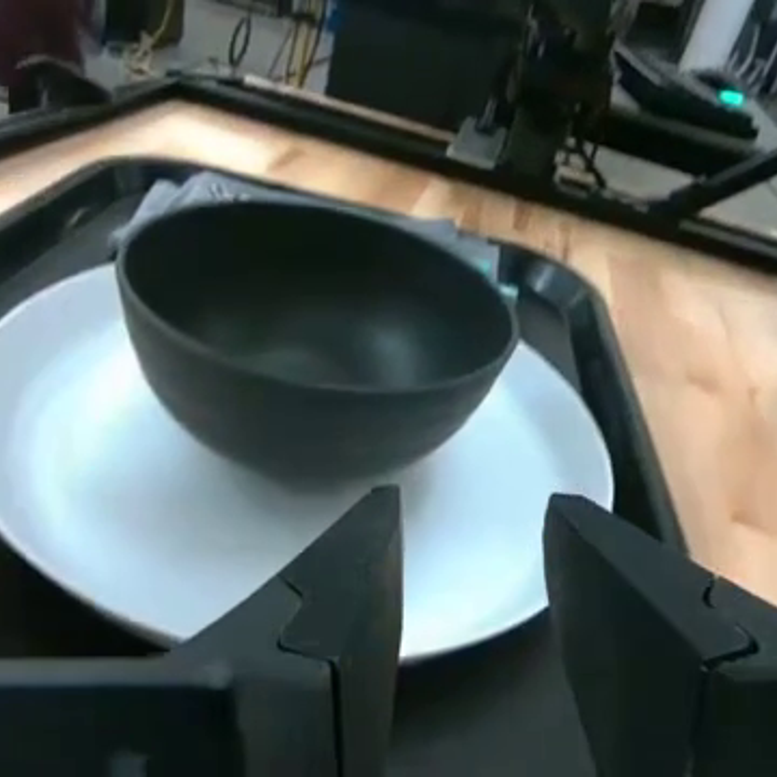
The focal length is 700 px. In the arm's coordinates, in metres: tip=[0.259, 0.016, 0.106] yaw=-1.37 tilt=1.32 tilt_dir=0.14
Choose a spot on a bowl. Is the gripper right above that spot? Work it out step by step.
Bowl: pixel (309, 348)
Spot straight below the gripper: below the picture
Offset right in the picture ≈ -0.035 m
Offset up in the picture ≈ 0.173 m
Picture right, in the arm's axes = (cos(yaw), sin(yaw)) = (cos(-1.37), sin(-1.37)) = (0.199, -0.980)
Picture up, in the arm's axes = (-sin(yaw), cos(yaw)) = (0.980, 0.199)
Move = offset right * picture right + offset up * picture up = -0.035 * (0.199, -0.980) + 0.173 * (0.980, 0.199) = (0.163, 0.069) m
Goal = tip + move = (0.259, 0.016) + (0.163, 0.069) = (0.422, 0.085) m
Length of the move = sqrt(0.163^2 + 0.069^2) = 0.177 m
Lined up (within 0.02 m)? 0.177 >= 0.02, so no
